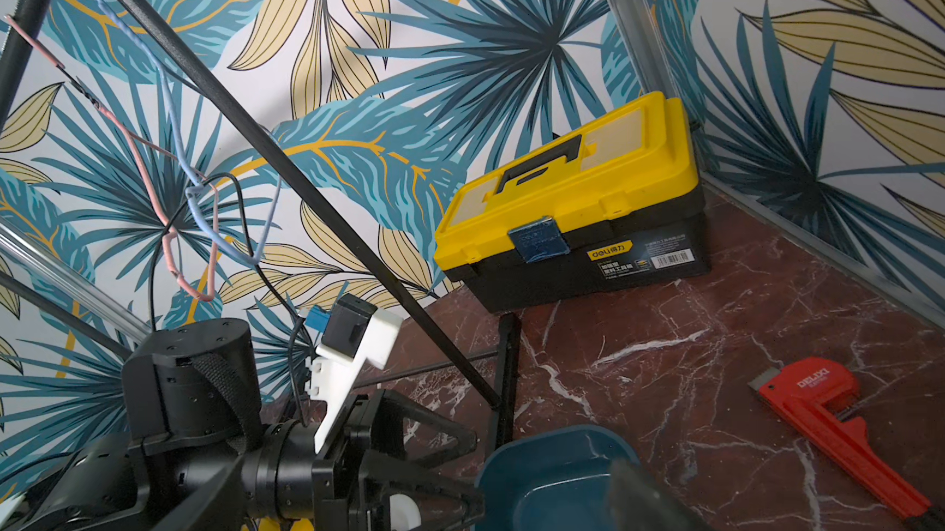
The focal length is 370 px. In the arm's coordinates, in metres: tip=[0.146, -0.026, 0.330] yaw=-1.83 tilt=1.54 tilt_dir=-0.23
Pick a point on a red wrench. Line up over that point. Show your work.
Red wrench: pixel (811, 389)
Going straight down, the gripper lands: below the picture
Error right in the picture ≈ 0.171 m
Error up in the picture ≈ 0.166 m
Picture right, in the arm's axes = (cos(yaw), sin(yaw)) = (cos(-1.83), sin(-1.83)) = (-0.256, -0.967)
Picture up, in the arm's axes = (-sin(yaw), cos(yaw)) = (0.967, -0.256)
Move = error right · picture right + error up · picture up = 0.171 · (-0.256, -0.967) + 0.166 · (0.967, -0.256) = (0.117, -0.208) m
Goal = tip + move = (0.146, -0.026) + (0.117, -0.208) = (0.263, -0.234) m
Length of the move = √(0.117² + (-0.208)²) = 0.239 m
Lined up before the move (within 0.02 m)? 0.239 ≥ 0.02, so no
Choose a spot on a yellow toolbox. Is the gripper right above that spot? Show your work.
Yellow toolbox: pixel (585, 218)
Going straight down, the gripper lands: below the picture
Error right in the picture ≈ 0.107 m
Error up in the picture ≈ 0.361 m
Picture right, in the arm's axes = (cos(yaw), sin(yaw)) = (cos(-1.83), sin(-1.83)) = (-0.256, -0.967)
Picture up, in the arm's axes = (-sin(yaw), cos(yaw)) = (0.967, -0.256)
Move = error right · picture right + error up · picture up = 0.107 · (-0.256, -0.967) + 0.361 · (0.967, -0.256) = (0.322, -0.196) m
Goal = tip + move = (0.146, -0.026) + (0.322, -0.196) = (0.468, -0.222) m
Length of the move = √(0.322² + (-0.196)²) = 0.377 m
Lined up (within 0.02 m)? 0.377 ≥ 0.02, so no
